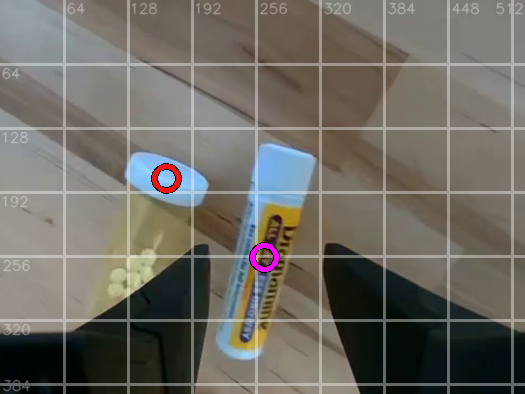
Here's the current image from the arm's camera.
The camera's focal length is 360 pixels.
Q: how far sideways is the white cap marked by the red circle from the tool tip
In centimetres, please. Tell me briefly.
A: My estimate is 3.4 centimetres left.
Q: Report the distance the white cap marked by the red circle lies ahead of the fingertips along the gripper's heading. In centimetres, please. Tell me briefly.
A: About 1.6 centimetres along the axis.
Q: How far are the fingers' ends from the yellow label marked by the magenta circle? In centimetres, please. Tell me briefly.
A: Roughly 0.4 centimetres.
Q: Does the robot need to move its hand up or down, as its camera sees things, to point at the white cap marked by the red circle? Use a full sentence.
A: It has to go up to point at the white cap marked by the red circle.
